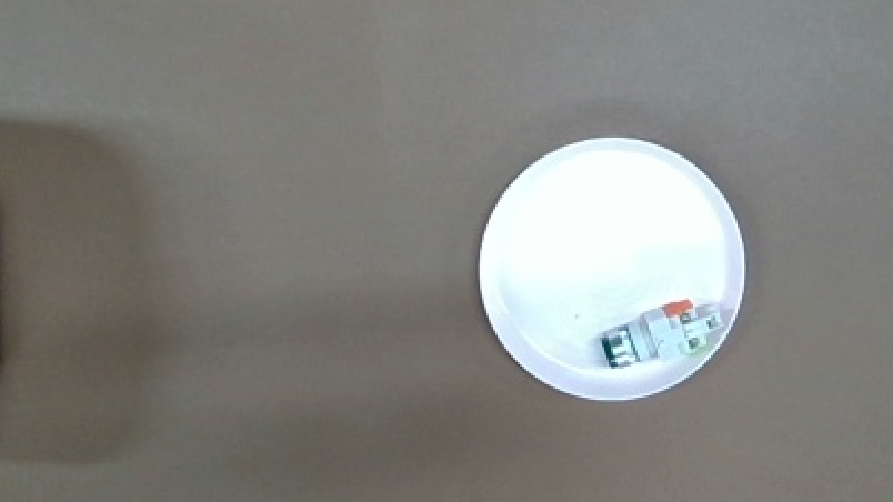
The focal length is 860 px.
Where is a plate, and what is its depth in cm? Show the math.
Pixel: (609, 232)
Opposite edges: (480, 268), (743, 268)
Size in the image = 743 - 480 = 263 px
Actual size ~ 18.5 cm
Distance = focal length * actual size / size in the image = 860 * 18.5 / 263 = 60.5 cm
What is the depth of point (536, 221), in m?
0.62
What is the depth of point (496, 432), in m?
0.64
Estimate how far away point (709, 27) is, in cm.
60.0
